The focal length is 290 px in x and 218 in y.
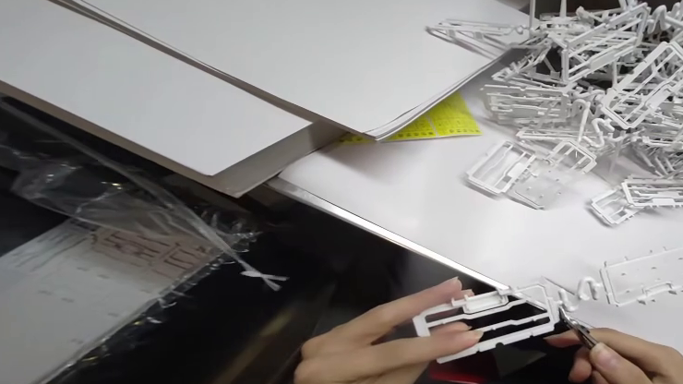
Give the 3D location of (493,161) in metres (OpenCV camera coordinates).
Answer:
(0.136, -0.048, 0.282)

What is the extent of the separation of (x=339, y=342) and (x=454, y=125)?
0.897 feet

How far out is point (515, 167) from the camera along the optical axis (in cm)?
27.2

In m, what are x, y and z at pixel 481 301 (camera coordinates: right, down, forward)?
(0.072, 0.088, 0.161)

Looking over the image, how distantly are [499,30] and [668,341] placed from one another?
0.454m

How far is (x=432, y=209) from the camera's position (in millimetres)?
272

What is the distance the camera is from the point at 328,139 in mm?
318

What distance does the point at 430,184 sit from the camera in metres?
0.287

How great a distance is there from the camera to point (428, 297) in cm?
16.9

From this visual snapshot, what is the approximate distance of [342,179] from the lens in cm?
30.0

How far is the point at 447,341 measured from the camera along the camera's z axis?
154 mm

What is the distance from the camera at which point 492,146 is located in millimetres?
293

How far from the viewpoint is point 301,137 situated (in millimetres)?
301

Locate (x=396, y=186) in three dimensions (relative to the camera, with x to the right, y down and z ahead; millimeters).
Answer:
(42, -9, 290)

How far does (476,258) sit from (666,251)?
155mm

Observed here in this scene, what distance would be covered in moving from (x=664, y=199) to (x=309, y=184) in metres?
0.349
